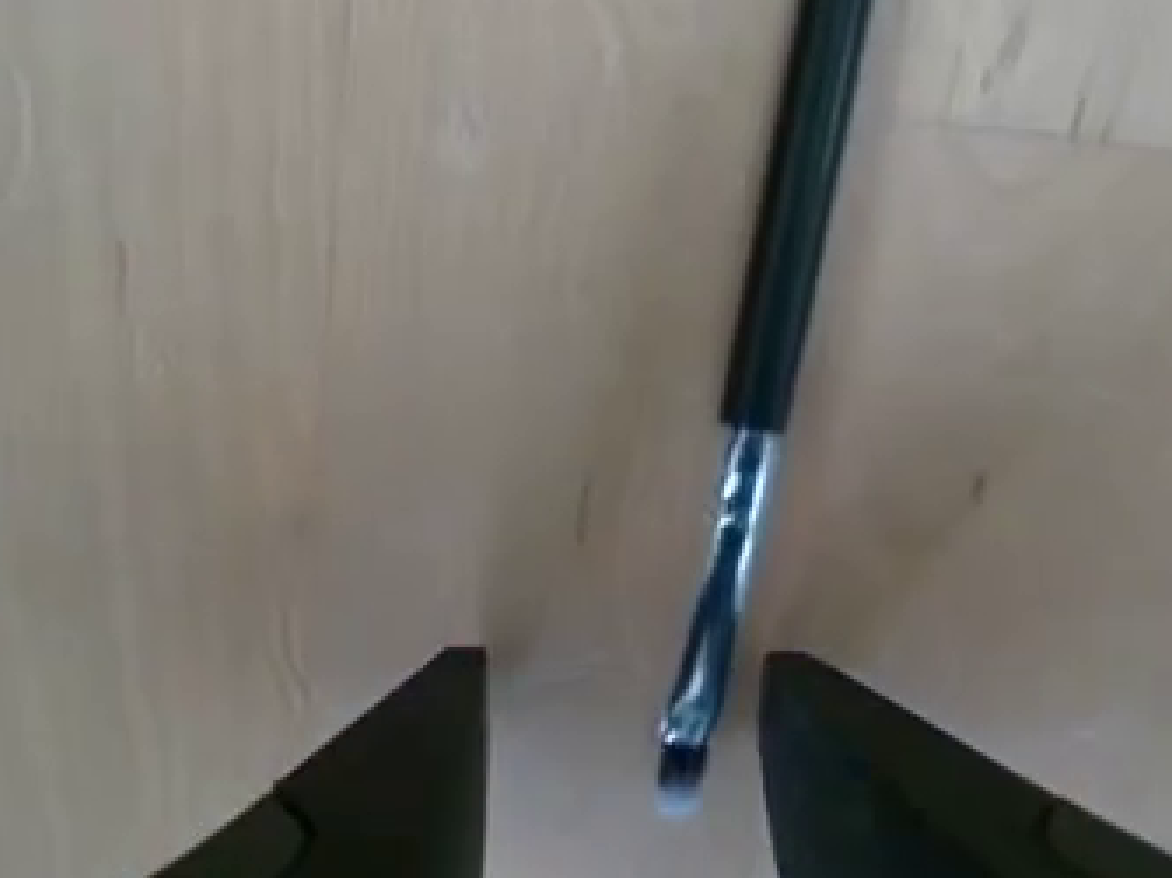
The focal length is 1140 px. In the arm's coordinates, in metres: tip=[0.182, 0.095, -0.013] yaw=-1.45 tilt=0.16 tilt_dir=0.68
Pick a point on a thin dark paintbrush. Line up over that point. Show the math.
Thin dark paintbrush: pixel (795, 169)
Spot straight below the gripper: (638, 697)
Offset right in the picture ≈ 0.012 m
Offset up in the picture ≈ 0.049 m
Picture right, in the arm's axes = (cos(yaw), sin(yaw)) = (cos(-1.45), sin(-1.45)) = (0.121, -0.993)
Picture up, in the arm's axes = (-sin(yaw), cos(yaw)) = (0.993, 0.121)
Move = offset right × picture right + offset up × picture up = 0.012 × (0.121, -0.993) + 0.049 × (0.993, 0.121) = (0.050, -0.006) m
New position = tip + move = (0.182, 0.095) + (0.050, -0.006) = (0.232, 0.089) m
Distance to move = √(0.050² + (-0.006)²) = 0.050 m
Already lined up (within 0.02 m)? 0.050 ≥ 0.02, so no
